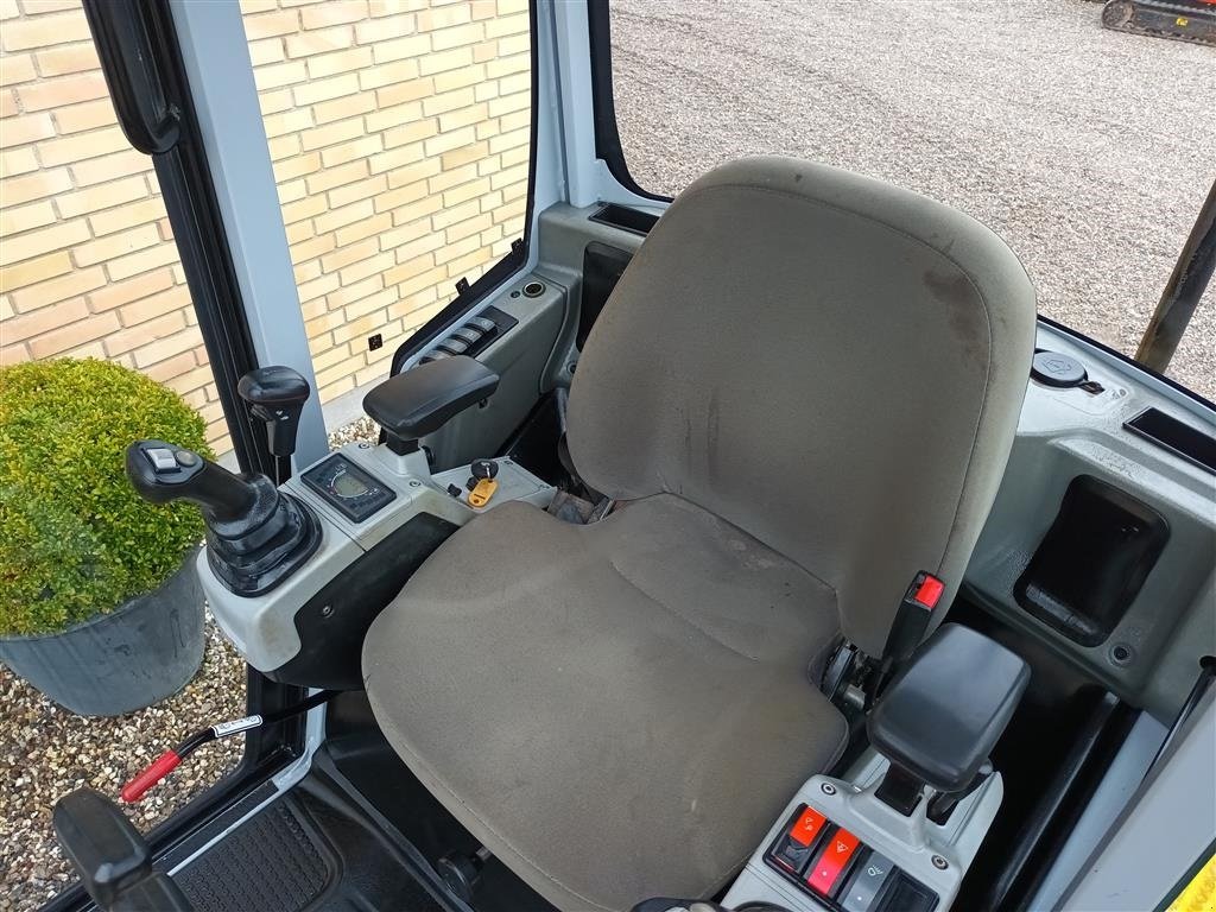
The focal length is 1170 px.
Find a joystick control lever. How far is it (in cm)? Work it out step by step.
Position in the image: (229, 515)
Opposite edges: (132, 445), (299, 564)
Size in the image = sqrt((299 - 132)^2 + (564 - 445)^2) = 205 px
Physical size: about 20.3 cm
Depth = focal length * physical size / size in the image = 1170 * 20.3 / 205 = 115.9 cm
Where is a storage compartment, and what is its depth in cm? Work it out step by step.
Position in the image: (1093, 561)
Opposite edges: (1053, 627), (1129, 495)
Size in the image = sqrt((1129 - 1053)^2 + (627 - 495)^2) = 152 px
Physical size: about 15.3 cm
Depth = focal length * physical size / size in the image = 1170 * 15.3 / 152 = 117.8 cm
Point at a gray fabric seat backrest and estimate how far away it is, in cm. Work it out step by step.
Position in the image: (812, 373)
Opposite edges: (619, 283), (1002, 468)
Size in the image = sqrt((1002 - 619)^2 + (468 - 283)^2) = 425 px
Physical size: about 41.0 cm
Depth = focal length * physical size / size in the image = 1170 * 41.0 / 425 = 112.9 cm
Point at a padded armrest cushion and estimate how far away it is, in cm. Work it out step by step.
Position in the image: (949, 707)
Opposite edges: (903, 767), (996, 644)
Size in the image = sqrt((996 - 903)^2 + (767 - 644)^2) = 154 px
Physical size: about 12.1 cm
Depth = focal length * physical size / size in the image = 1170 * 12.1 / 154 = 91.9 cm
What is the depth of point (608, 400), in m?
1.30
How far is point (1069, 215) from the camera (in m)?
1.27
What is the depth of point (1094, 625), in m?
1.18
